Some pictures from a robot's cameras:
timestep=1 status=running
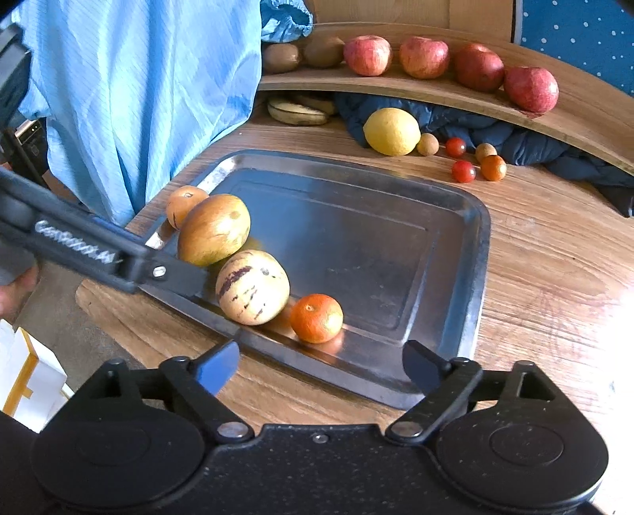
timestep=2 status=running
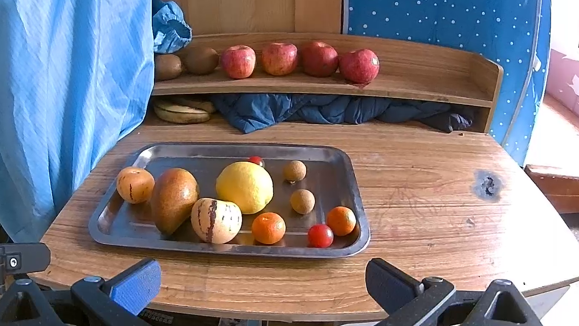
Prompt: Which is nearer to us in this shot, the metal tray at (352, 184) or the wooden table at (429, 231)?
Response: The wooden table is closer to the camera.

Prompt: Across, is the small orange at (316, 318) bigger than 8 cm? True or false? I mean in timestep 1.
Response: false

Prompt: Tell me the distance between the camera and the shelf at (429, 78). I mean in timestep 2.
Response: Roughly 54.0 cm.

